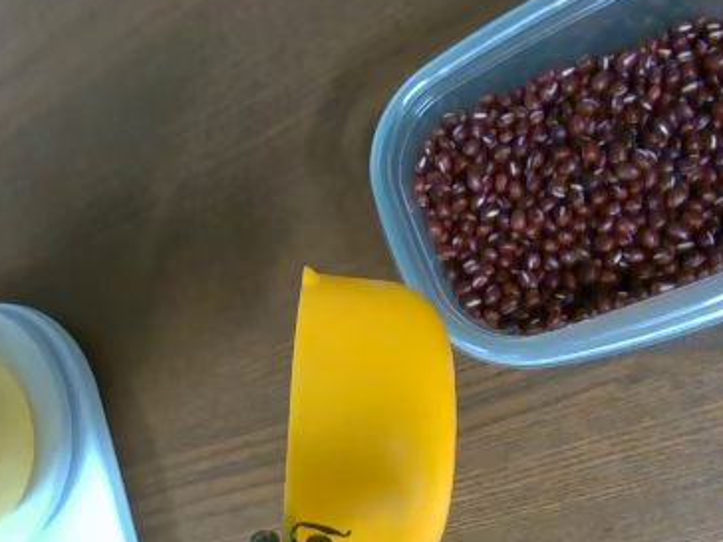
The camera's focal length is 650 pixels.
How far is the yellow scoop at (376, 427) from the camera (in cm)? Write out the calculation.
True size ~ 2.7 cm
Opposite edges: (291, 423), (453, 432)
Size in the image = sqrt((453 - 291)**2 + (432 - 423)**2) = 162 px
Distance = focal length * true size / size in the image = 650 * 2.7 / 162 = 10.8 cm
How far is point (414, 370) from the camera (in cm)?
10.6
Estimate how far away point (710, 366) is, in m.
0.255
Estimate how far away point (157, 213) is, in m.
0.371
